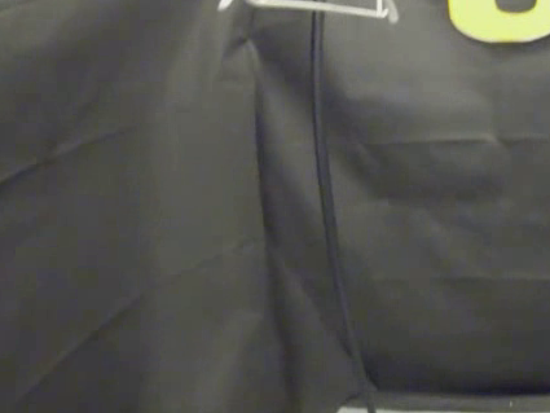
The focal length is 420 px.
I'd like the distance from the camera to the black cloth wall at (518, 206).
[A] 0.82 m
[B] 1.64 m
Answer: A
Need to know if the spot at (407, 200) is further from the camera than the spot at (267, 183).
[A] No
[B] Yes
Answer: A
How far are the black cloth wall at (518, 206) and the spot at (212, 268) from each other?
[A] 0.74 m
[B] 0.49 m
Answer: A
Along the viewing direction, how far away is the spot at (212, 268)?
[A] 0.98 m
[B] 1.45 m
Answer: A
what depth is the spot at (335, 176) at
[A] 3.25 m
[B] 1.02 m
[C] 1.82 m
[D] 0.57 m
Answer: B
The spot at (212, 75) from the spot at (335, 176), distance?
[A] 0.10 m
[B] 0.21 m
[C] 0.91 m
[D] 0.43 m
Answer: D
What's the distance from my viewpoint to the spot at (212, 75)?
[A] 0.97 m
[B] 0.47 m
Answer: A
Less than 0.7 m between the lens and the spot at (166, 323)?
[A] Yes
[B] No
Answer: B
